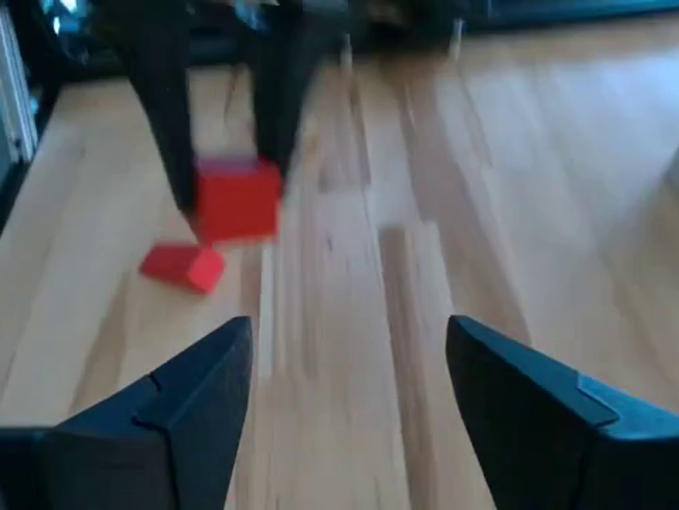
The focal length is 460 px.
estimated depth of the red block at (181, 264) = 0.325 m
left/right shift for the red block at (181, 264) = left 0.103 m
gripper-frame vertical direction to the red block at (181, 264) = down
